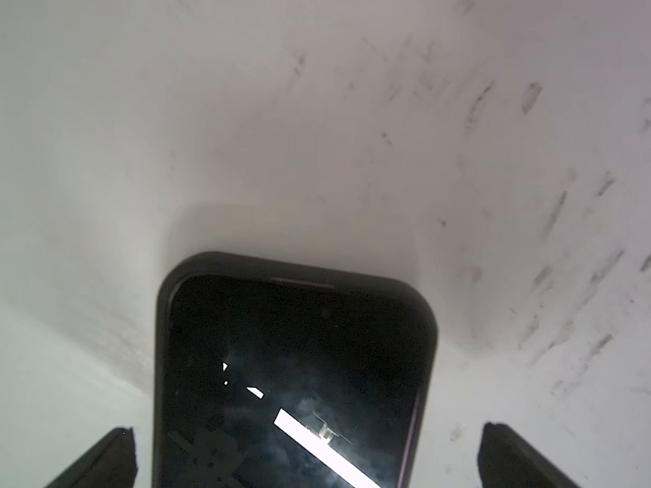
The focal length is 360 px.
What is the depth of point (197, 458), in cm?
10.7
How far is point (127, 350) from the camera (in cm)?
10.6
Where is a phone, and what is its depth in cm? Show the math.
Location: (294, 352)
Endpoints: (155, 408), (420, 415)
Size in the image = √((420 - 155)² + (415 - 408)²) = 265 px
Physical size ≈ 7.8 cm
Distance = focal length · physical size / size in the image = 360 · 7.8 / 265 = 10.6 cm
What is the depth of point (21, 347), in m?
0.103
